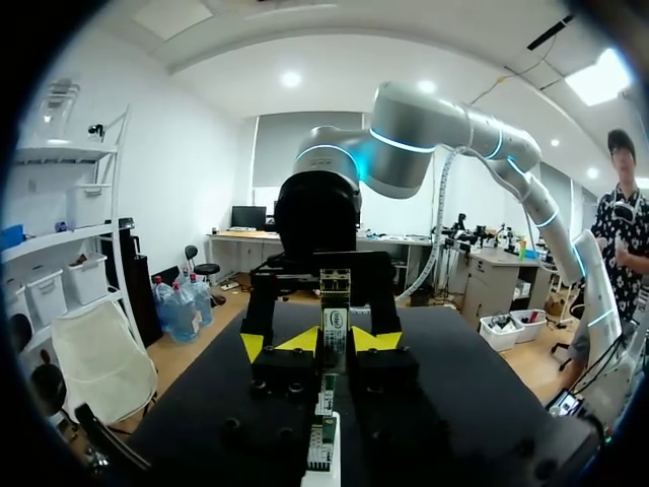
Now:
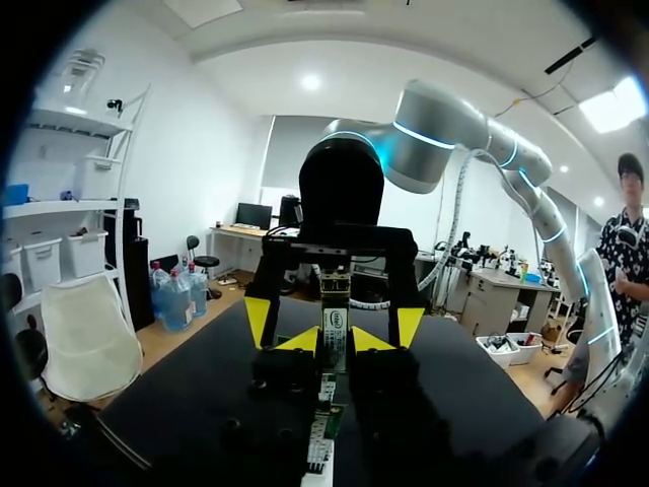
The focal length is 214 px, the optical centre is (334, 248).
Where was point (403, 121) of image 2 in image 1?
[379, 129]
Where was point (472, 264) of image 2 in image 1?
[469, 245]
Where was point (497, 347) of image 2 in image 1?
[501, 327]
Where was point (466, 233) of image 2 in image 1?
[462, 215]
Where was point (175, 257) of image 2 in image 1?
[176, 268]
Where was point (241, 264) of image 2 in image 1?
[242, 266]
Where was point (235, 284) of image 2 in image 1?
[238, 287]
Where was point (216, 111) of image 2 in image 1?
[199, 118]
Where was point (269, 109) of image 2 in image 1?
[251, 110]
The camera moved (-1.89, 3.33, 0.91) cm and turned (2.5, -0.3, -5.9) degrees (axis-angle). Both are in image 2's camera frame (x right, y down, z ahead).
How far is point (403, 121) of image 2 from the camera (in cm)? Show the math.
In image 1: (379, 129)
Lens distortion: too large to triangulate
Depth ≈ 23.6 cm
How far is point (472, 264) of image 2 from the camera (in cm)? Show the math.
In image 1: (469, 245)
Lens distortion: too large to triangulate
Depth ≈ 179.7 cm
